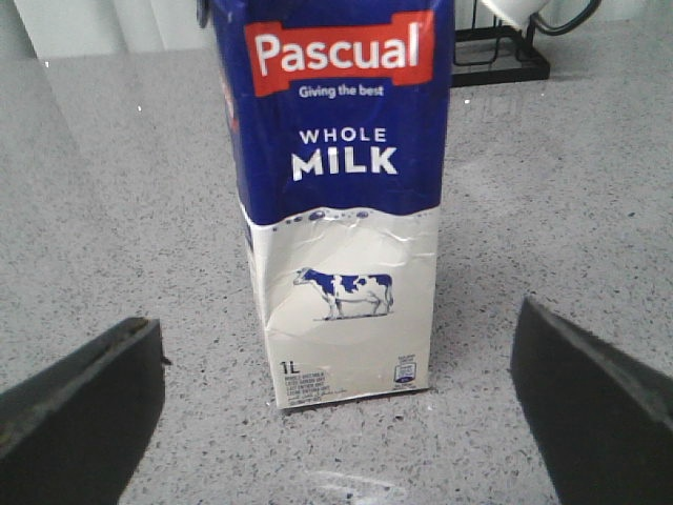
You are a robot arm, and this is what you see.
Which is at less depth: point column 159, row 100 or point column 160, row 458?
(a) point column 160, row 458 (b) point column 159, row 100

a

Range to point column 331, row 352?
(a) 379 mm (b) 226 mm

b

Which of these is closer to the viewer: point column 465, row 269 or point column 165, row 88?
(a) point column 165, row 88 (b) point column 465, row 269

b

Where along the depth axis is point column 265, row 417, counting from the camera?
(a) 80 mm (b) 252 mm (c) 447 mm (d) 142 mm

b

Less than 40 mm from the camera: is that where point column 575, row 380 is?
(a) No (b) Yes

a

